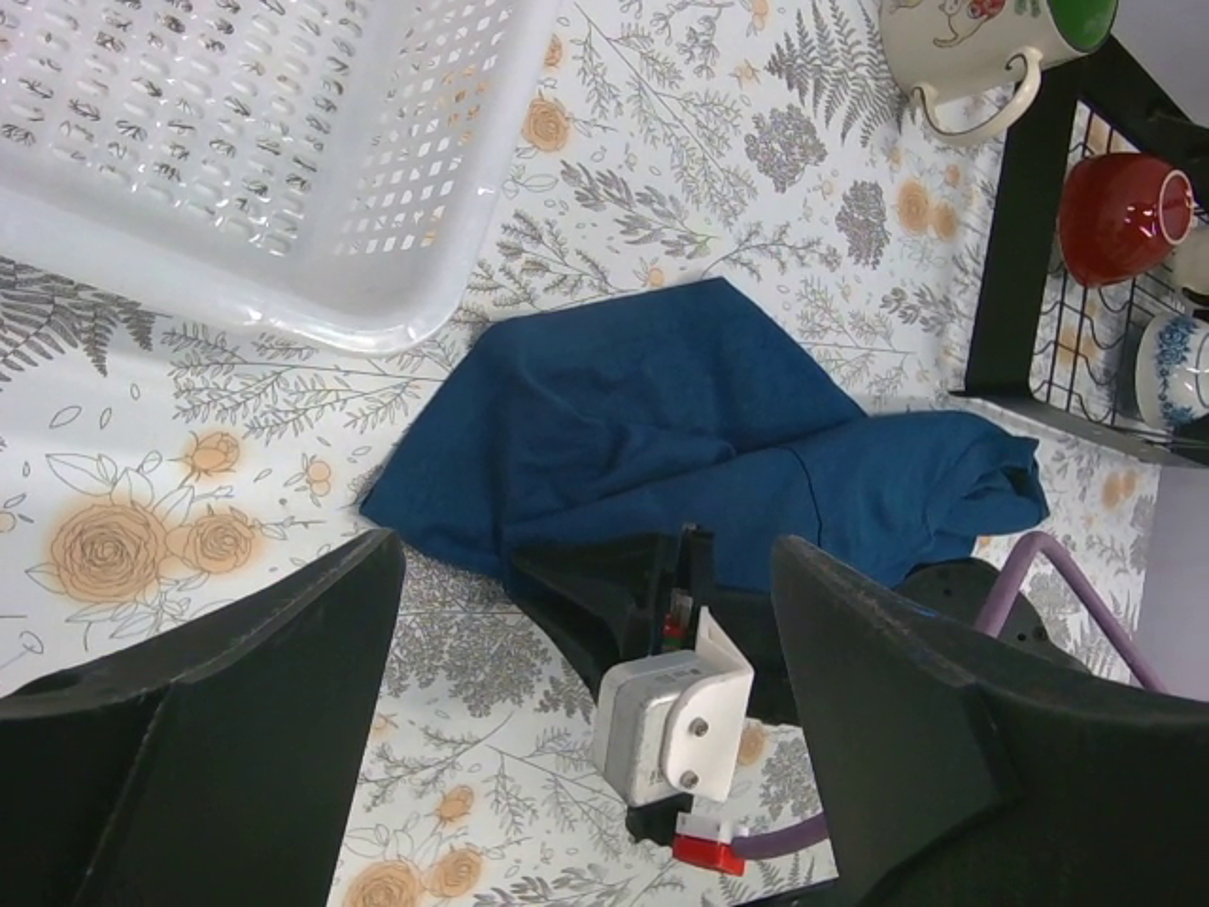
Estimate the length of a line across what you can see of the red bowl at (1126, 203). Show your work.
Physical span ≈ 10.1 cm
Edge pixels: (1125, 154), (1125, 278)
Apparent span = 278 - 154 = 124 px
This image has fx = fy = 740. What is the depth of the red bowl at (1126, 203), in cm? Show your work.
Depth = focal length · physical span / apparent span = 740 · 10.1 / 124 = 60.3 cm
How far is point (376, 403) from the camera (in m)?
0.357
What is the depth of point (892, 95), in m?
0.537
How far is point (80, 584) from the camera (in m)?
0.299
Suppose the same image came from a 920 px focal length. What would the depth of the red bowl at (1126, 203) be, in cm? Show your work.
Depth = focal length · physical span / apparent span = 920 · 10.1 / 124 = 74.9 cm
